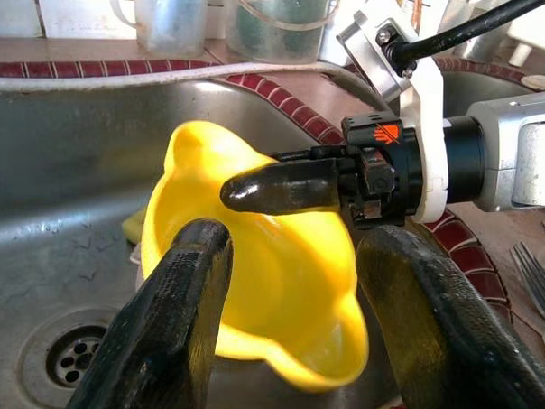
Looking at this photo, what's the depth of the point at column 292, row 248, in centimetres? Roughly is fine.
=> 22 centimetres
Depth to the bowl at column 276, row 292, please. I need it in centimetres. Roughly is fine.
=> 21 centimetres
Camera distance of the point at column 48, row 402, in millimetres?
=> 253 millimetres
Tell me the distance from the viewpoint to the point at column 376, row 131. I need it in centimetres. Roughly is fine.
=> 18 centimetres
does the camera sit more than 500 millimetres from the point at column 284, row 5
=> no
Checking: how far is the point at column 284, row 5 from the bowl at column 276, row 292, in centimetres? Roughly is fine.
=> 26 centimetres
